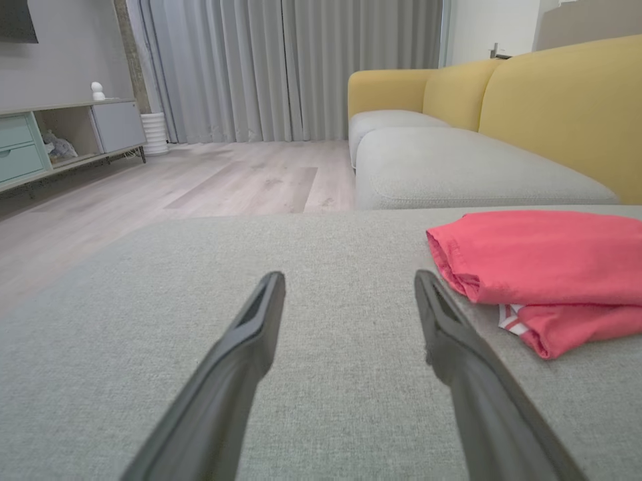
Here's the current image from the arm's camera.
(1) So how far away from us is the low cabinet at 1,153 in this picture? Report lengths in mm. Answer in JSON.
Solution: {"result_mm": 1659}
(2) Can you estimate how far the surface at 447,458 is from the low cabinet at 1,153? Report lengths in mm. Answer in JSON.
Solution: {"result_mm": 2280}
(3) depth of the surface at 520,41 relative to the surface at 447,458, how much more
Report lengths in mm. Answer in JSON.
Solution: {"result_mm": 1542}
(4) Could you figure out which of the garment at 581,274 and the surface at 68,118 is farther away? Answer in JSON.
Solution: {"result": "surface at 68,118"}
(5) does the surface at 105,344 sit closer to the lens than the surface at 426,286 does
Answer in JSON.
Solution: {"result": false}
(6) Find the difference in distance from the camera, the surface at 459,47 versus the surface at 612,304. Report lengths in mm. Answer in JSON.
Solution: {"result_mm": 2450}
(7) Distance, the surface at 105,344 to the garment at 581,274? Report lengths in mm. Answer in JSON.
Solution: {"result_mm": 362}
